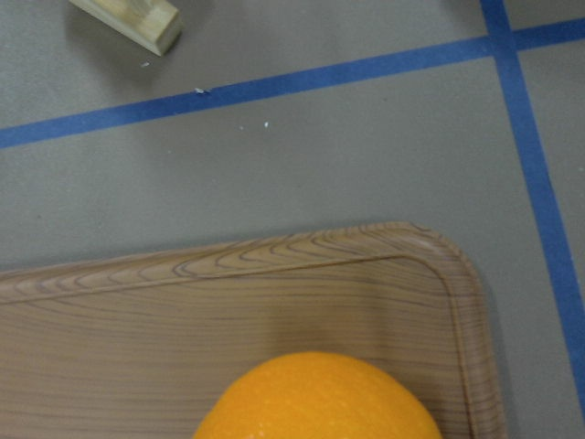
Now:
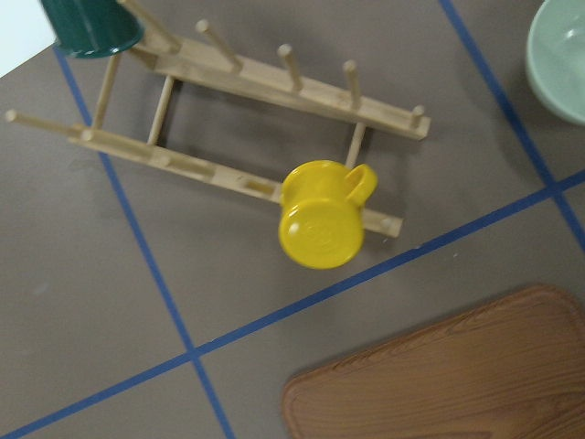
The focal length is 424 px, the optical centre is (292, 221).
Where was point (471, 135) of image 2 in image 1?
out of view
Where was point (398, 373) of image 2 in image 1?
[47, 331]
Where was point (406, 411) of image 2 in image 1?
[32, 422]
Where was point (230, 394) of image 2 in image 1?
out of view
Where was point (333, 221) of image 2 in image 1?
out of view
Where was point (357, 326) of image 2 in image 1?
[31, 217]
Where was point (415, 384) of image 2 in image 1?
[72, 367]
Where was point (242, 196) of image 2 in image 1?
out of view
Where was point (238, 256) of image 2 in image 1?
out of view
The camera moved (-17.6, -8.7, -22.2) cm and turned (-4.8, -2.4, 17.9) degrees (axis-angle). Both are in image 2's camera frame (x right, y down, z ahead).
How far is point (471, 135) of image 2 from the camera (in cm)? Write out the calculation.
In image 1: out of view, so can't triangulate
Depth ~ 40.8 cm
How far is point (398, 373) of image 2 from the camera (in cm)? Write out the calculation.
In image 1: (47, 331)
Lens distortion: small
Without the rotation = (47, 331) rotated by (4.8, 2.4, -17.9) degrees = (113, 356)
Disparity in x = 113 - 398 = -285 px
Pixels from centre = 113 - 292 = -179 px
Depth = (focal length * move right - pixels from centre * move ahead) / disparity = (424 * (-17.6) - (-179) * (-22.2)) / (-285) = (-7462.4 - 3973.8) / (-285) = -11436.2 / (-285) = 40.1 cm
